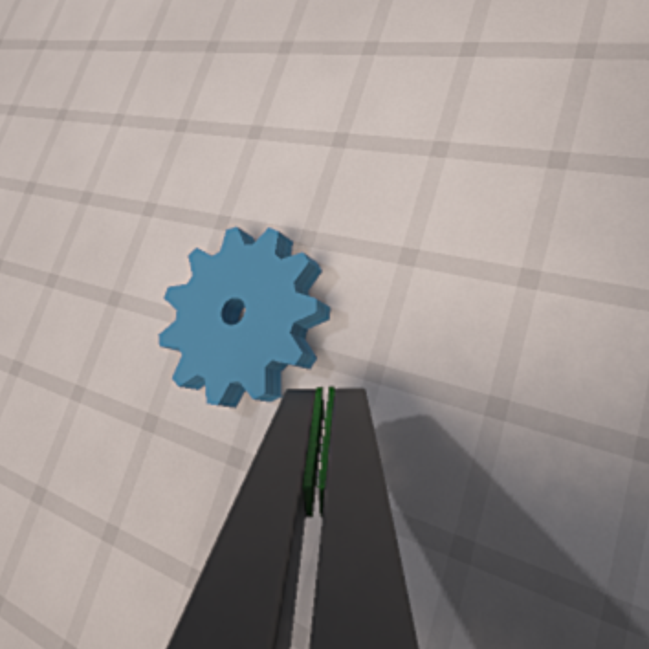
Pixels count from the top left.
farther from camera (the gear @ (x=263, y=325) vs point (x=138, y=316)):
point (x=138, y=316)
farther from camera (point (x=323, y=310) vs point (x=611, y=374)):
point (x=323, y=310)
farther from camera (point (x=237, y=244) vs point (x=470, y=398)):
point (x=237, y=244)
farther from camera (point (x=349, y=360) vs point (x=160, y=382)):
point (x=160, y=382)
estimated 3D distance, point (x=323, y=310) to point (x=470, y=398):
4cm
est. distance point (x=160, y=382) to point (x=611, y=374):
12cm
